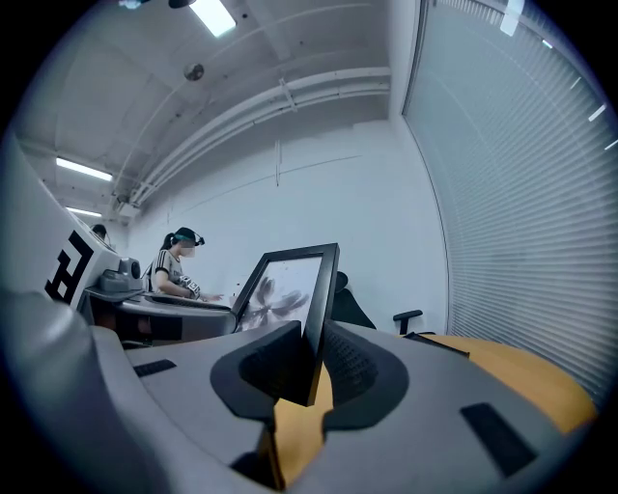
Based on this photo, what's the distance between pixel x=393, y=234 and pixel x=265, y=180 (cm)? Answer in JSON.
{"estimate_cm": 163.2}
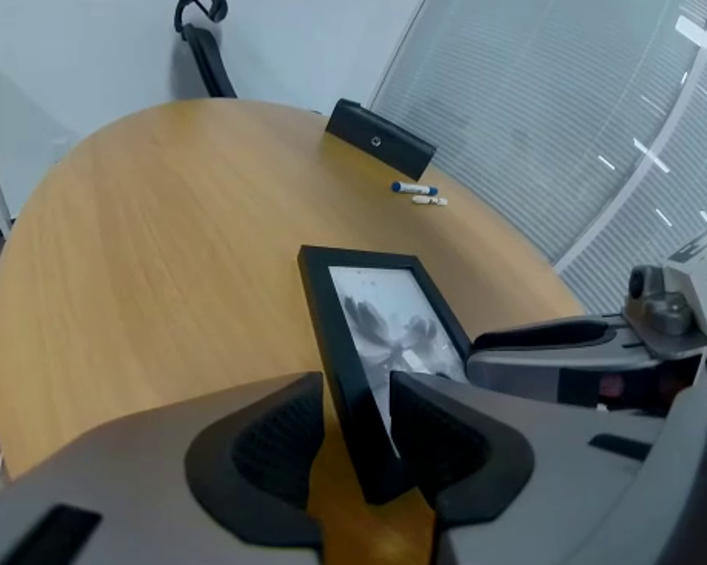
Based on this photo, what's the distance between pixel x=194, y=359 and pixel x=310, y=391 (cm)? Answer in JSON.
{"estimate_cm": 6.2}
